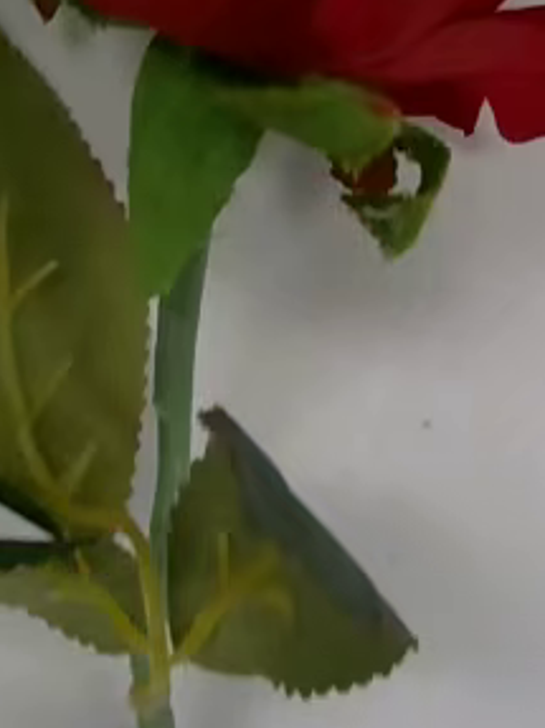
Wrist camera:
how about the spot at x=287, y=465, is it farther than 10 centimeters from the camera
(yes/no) yes
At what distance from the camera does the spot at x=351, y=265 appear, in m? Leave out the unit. 0.144
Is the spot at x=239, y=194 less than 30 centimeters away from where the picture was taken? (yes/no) yes
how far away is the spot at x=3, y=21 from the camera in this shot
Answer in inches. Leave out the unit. 5.3
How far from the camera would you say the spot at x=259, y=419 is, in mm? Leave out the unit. 152
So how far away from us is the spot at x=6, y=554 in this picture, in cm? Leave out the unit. 11.2
